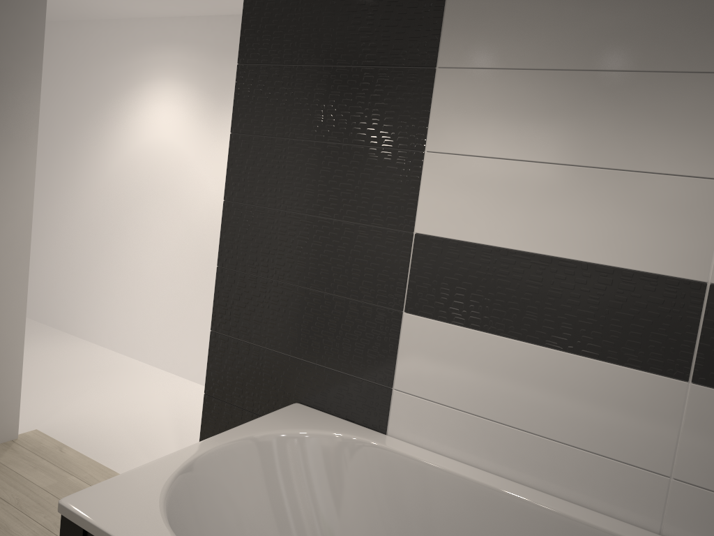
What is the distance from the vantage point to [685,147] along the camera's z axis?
66.8 inches

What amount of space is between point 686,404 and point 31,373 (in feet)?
13.1

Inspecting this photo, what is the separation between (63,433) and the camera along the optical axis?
11.1 feet

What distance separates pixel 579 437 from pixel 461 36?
1.31 meters

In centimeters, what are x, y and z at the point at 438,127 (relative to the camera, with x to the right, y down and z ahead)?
(27, -40, 207)

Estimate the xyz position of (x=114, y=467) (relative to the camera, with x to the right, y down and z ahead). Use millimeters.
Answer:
(-1213, 1095, 3084)

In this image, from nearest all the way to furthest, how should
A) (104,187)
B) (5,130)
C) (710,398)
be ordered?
(710,398) → (5,130) → (104,187)

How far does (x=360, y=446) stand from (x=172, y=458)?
642 millimetres

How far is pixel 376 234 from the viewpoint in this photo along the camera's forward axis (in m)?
2.21

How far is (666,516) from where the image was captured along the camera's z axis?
1.75 meters

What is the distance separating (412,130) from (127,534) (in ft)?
4.81

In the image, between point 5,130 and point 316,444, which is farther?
point 5,130

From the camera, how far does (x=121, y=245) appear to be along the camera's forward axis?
474cm

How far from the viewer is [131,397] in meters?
3.98

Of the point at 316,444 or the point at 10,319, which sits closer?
the point at 316,444

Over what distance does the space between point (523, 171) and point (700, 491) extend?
1.03 meters

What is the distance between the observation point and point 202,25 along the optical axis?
4233mm

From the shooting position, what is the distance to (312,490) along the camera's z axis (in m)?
2.11

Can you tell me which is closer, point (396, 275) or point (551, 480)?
point (551, 480)

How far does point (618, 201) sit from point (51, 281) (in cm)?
481

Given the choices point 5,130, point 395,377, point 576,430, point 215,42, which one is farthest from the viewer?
point 215,42

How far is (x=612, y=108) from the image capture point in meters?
1.79

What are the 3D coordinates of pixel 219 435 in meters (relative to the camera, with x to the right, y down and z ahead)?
(-0.45, 0.62, 2.04)
